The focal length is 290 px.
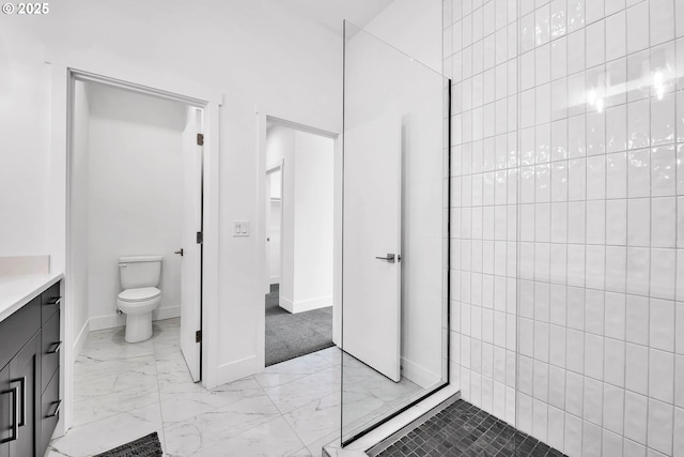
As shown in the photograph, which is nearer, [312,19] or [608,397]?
[608,397]

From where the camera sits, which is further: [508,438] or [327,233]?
[327,233]

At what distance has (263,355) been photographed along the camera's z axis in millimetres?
2121

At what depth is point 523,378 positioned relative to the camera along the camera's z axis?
1.43 meters

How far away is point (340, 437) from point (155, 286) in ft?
8.77

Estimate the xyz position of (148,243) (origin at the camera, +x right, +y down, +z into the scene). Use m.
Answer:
(-2.14, 0.16, 3.22)

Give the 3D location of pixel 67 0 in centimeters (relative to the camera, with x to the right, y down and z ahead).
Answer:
(-142, -118, 151)

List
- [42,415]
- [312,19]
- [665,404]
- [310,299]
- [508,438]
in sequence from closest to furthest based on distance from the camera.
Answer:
[665,404]
[42,415]
[508,438]
[312,19]
[310,299]

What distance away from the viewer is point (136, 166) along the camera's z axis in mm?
3164

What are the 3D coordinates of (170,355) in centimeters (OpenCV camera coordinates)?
(-140, 104, 239)

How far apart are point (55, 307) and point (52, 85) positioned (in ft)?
3.54

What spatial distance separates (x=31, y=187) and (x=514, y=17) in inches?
101

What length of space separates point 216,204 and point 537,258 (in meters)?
1.84

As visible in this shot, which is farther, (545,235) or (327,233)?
(327,233)

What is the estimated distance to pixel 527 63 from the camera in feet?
4.69

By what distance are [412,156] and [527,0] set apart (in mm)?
890

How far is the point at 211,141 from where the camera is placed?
1.90m

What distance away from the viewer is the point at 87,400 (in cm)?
174

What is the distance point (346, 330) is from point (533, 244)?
121 centimetres

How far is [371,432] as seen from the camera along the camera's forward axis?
1.39m

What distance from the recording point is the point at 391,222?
1776 mm

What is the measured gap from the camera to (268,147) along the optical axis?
4.56 metres

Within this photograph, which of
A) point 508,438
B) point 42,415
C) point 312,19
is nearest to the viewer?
point 42,415
